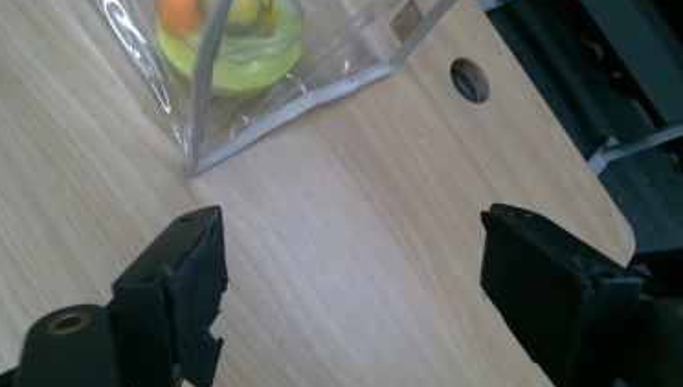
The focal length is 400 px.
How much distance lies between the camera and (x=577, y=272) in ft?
0.227

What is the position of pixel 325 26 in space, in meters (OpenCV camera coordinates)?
(-0.013, -0.136, 0.328)

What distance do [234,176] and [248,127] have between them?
0.117ft

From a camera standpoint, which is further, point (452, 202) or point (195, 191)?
point (452, 202)

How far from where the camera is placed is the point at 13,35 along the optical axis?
220 mm

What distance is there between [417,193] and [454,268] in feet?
0.217

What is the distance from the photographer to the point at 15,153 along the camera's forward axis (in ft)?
0.668

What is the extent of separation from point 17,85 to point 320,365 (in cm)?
24.1

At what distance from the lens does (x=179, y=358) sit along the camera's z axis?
68 mm

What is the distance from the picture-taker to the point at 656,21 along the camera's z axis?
4.352ft

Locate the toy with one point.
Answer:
(235, 52)

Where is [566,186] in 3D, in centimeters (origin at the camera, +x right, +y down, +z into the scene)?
(22.9, -0.7, 41.6)

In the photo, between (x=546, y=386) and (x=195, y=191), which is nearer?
(x=195, y=191)

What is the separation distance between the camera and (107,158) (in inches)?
8.82

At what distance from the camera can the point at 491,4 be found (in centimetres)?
154.6

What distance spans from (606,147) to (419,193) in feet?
5.205

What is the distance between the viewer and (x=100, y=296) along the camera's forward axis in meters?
0.203

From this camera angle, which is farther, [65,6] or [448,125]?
[448,125]
